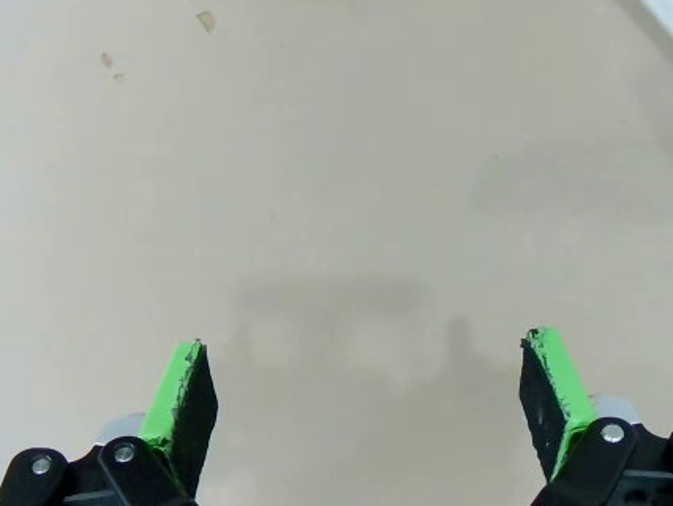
<question>How far does point (294, 432) lie from the point of view of this shot (cm)? Return JSON.</question>
<answer>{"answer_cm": 25.7}</answer>
<question>What depth does the camera see point (376, 141) at (cm)? Return JSON.</question>
<answer>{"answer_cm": 25.5}</answer>
<question>How far into the scene is point (422, 424), counting from the camera (cm)? Return JSON.</question>
<answer>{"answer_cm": 24.6}</answer>
<question>Need depth of point (214, 13) from the camera. I need it in cm. Return JSON.</question>
<answer>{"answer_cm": 27.2}</answer>
<question>Say the depth of point (19, 90). I need it in cm. Return JSON.</question>
<answer>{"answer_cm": 29.2}</answer>
<question>Point (201, 298) — depth (cm)? Return JSON.</question>
<answer>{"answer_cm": 26.7}</answer>
<question>Quick one: depth of point (362, 32) (cm)? Return JSON.</question>
<answer>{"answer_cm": 25.7}</answer>
